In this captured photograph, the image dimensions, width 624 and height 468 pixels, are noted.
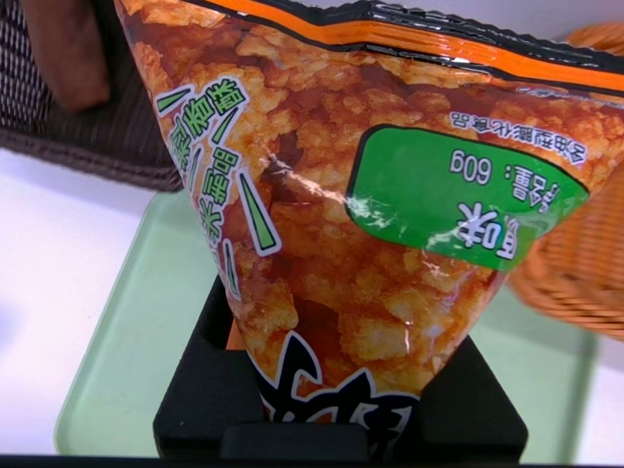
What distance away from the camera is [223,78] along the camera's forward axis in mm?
70

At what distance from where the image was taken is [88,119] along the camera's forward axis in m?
0.442

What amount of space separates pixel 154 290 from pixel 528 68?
36.4 cm

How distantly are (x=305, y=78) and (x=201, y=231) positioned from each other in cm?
33.7

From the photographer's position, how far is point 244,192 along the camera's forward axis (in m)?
0.064

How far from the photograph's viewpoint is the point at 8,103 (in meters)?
0.407

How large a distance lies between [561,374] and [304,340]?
31.8 centimetres

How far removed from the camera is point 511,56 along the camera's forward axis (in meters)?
0.077

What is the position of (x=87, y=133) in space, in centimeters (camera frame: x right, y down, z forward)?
(-24.4, -10.9, 43.7)

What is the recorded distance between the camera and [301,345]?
0.065 metres

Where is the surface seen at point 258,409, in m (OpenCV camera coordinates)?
(-0.009, 0.029, 0.068)

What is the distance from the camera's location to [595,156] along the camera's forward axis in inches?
2.60

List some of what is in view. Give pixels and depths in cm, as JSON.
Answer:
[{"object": "snack bag", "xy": [353, 195], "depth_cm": 6.0}]

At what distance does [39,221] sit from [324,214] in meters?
0.466

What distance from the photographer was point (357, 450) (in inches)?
2.41

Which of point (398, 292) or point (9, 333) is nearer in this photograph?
point (398, 292)

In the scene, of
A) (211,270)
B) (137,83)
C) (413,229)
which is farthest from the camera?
(137,83)

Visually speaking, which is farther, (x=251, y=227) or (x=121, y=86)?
(x=121, y=86)
